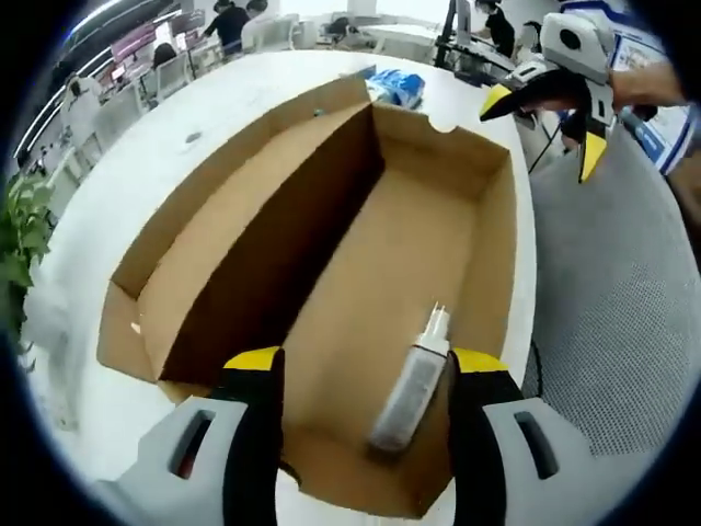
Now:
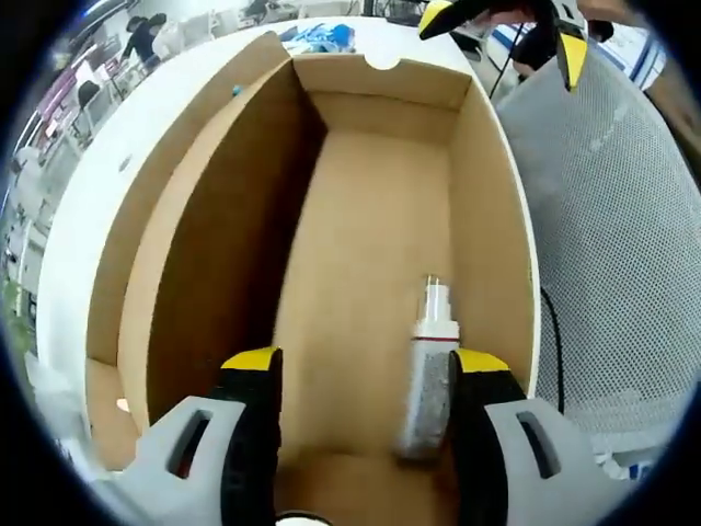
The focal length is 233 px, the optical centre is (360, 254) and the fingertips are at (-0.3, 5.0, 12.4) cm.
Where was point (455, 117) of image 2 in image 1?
[488, 181]
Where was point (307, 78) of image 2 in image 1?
[379, 122]
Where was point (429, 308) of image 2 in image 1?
[430, 327]
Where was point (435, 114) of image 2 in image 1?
[473, 175]
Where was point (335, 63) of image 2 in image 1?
[405, 116]
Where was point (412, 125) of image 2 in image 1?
[453, 180]
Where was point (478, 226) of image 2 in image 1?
[483, 271]
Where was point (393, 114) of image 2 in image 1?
[441, 167]
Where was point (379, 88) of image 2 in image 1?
[434, 145]
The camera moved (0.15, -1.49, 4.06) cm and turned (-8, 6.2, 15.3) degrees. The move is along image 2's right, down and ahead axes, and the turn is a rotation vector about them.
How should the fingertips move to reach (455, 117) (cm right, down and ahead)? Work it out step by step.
In image 1: (488, 181)
Lens distortion: too large to triangulate
Estimated depth ~ 17.5 cm
Right of the camera ~ 8.7 cm
Down from the camera ~ -12.6 cm
Offset = (right, down, depth) - fingertips = (8.7, -12.6, 17.5) - (-0.3, 5.0, 12.4) = (9.0, -17.6, 5.1) cm
Would the fingertips close on that exact spot? no
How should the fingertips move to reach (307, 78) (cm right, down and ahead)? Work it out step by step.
In image 1: (379, 122)
Lens distortion: too large to triangulate
Estimated depth ~ 15.5 cm
Right of the camera ~ -4.6 cm
Down from the camera ~ -15.2 cm
Offset = (right, down, depth) - fingertips = (-4.6, -15.2, 15.5) - (-0.3, 5.0, 12.4) = (-4.3, -20.2, 3.1) cm
Would the fingertips close on that exact spot? no
